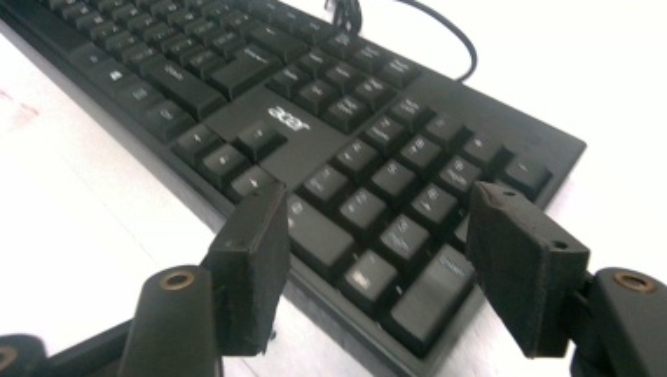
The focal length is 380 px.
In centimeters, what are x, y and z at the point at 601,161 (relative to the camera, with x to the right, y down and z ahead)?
(13.1, -1.3, 18.1)

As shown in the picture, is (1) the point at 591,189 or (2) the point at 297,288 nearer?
(2) the point at 297,288

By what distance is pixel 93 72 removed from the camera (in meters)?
0.204

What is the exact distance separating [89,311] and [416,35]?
236 millimetres

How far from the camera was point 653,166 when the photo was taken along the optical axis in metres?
0.179

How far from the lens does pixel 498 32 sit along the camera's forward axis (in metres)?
0.255

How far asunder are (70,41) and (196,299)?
0.759 feet

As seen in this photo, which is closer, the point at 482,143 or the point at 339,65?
the point at 482,143

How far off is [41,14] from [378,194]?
25.2 cm

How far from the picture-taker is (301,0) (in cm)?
28.8

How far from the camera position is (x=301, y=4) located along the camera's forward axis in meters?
0.284

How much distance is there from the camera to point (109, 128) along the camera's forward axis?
0.648 ft

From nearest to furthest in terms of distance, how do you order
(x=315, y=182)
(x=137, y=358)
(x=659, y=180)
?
(x=137, y=358)
(x=315, y=182)
(x=659, y=180)

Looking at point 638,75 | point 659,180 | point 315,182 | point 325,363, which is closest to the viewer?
point 325,363

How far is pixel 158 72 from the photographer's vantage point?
200mm

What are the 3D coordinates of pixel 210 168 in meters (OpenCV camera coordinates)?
(-0.050, -0.008, 0.157)

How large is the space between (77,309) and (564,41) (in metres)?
0.308

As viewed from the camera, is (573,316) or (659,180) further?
(659,180)

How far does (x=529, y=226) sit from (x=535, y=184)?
8.5cm

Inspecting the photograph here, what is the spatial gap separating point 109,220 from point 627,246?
22.0 cm

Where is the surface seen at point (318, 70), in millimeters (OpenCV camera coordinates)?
(-7, -60, 195)

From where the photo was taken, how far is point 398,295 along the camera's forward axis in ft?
0.426

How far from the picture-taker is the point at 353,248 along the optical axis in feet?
0.449
